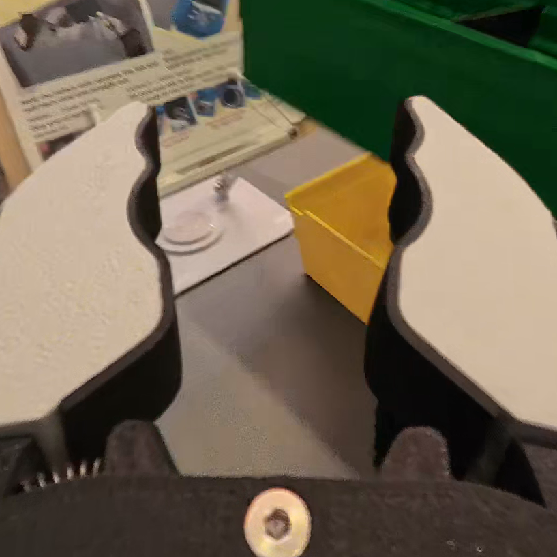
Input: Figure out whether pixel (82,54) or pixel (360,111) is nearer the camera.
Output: pixel (360,111)
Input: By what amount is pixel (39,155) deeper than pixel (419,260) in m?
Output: 0.369
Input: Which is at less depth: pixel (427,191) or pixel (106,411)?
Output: pixel (106,411)
